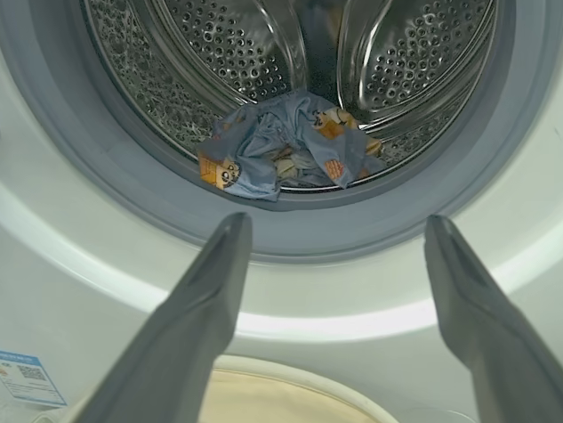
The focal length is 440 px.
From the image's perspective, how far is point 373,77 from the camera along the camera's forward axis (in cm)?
60.4

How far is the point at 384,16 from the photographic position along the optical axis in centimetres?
55.0

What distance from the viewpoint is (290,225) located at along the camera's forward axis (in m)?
0.360

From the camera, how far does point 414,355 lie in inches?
15.19

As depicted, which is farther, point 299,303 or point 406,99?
point 406,99

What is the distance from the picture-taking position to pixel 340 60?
0.597m

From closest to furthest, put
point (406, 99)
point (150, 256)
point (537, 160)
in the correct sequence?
point (537, 160)
point (150, 256)
point (406, 99)

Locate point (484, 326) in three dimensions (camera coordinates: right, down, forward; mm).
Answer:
(36, 21, 74)

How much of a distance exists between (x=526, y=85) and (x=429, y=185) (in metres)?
0.100

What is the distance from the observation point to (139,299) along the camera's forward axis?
396 millimetres

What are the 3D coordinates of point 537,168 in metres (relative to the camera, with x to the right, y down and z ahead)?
(0.170, -0.028, 0.266)

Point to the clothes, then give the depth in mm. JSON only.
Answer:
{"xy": [284, 150], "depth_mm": 419}

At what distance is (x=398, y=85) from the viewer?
604 mm

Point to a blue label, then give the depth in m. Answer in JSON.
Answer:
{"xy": [21, 376], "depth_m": 0.517}

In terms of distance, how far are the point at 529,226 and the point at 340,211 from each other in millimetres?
145

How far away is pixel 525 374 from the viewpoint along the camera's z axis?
0.064m

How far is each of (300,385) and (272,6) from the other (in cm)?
46.8

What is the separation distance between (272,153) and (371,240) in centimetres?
13.8

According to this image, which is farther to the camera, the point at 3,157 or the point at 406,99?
the point at 406,99
